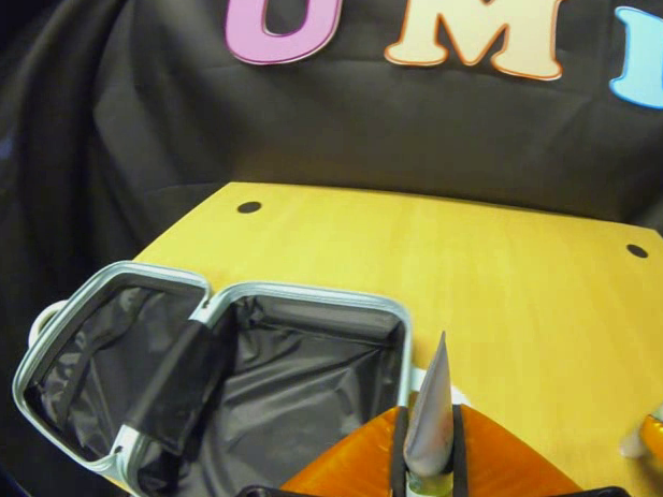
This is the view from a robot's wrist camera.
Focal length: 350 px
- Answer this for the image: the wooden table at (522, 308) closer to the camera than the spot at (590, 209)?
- Yep
